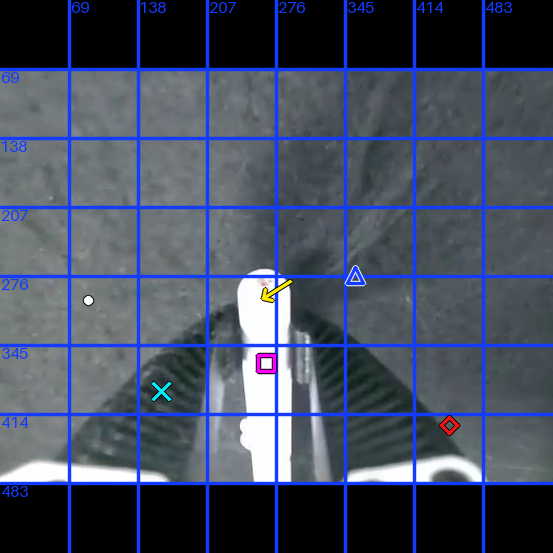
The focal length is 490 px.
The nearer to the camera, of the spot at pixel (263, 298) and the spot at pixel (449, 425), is the spot at pixel (263, 298).
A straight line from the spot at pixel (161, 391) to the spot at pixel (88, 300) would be 53 mm long.
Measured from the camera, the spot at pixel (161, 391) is 99 mm away.
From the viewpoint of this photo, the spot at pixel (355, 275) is 123 mm away.
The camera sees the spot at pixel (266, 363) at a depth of 125 mm.
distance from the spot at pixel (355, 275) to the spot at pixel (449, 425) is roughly 67 mm
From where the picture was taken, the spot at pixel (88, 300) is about 140 mm away.
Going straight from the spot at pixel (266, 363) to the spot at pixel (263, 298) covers 19 mm.
